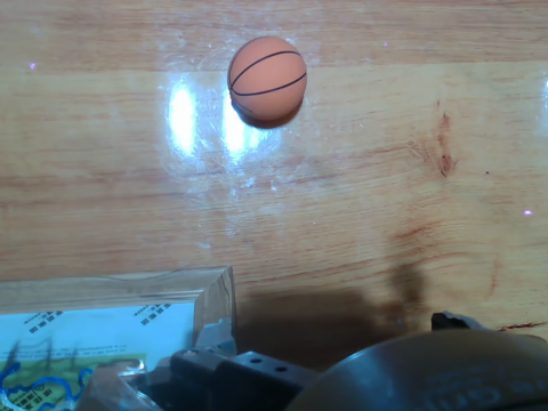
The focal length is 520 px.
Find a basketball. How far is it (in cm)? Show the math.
Pixel: (268, 74)
Edge pixels: (267, 37), (267, 120)
Size in pixels = 120 - 37 = 83 px
Actual size ≈ 5.9 cm
Distance from the camera = focal length × actual size / size in pixels = 520 × 5.9 / 83 = 37.0 cm
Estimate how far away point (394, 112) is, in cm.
42.2
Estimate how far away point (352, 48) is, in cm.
42.1
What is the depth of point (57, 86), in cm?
42.3
